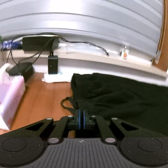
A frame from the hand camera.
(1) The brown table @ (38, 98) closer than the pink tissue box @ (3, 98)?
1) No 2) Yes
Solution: 1)
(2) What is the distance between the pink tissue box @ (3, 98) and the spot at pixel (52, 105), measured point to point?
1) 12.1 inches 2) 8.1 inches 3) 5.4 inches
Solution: 3)
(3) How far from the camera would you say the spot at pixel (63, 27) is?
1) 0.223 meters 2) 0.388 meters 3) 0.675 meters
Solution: 2)
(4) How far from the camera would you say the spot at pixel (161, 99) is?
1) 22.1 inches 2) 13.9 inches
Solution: 2)
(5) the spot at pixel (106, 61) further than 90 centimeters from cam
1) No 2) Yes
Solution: 1)
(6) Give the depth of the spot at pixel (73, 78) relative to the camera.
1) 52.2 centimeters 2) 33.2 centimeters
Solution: 2)
